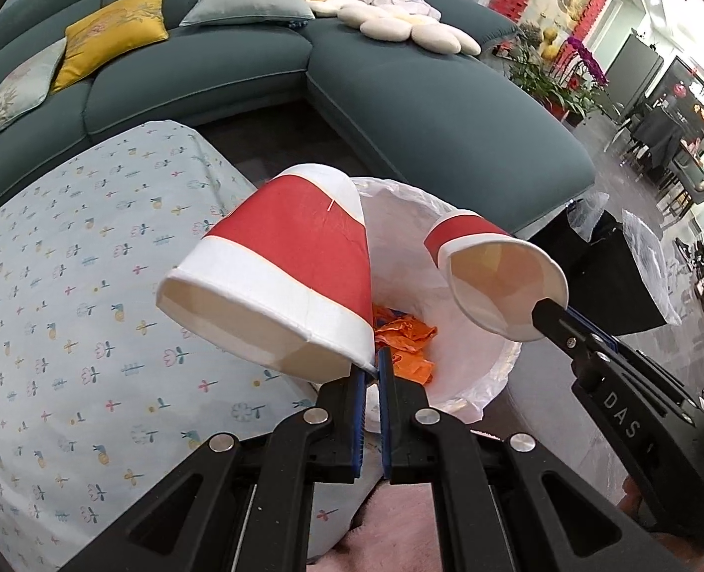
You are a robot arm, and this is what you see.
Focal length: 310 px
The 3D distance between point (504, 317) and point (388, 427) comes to 0.111 metres.
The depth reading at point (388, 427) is 0.078 metres.
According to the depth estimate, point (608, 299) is 0.664 metres from the camera.
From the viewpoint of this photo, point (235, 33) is 0.637 metres away.
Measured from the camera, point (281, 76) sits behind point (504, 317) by 0.586 metres.
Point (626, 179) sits 2.044 metres from the camera.
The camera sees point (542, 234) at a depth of 0.831 metres.
